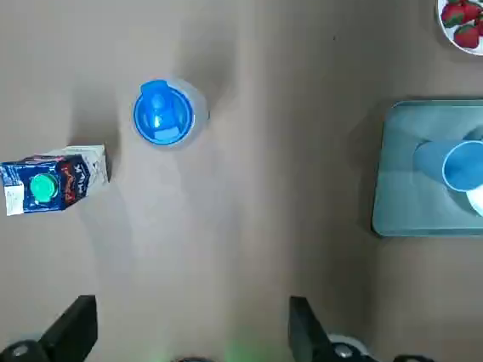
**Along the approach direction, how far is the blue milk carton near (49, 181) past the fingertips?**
I'd say 26.7 cm.

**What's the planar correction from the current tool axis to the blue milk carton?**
You'd go 20.4 cm to the left and 3.3 cm up.

